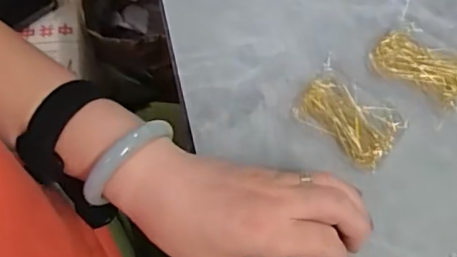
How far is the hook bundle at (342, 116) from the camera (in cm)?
37.6
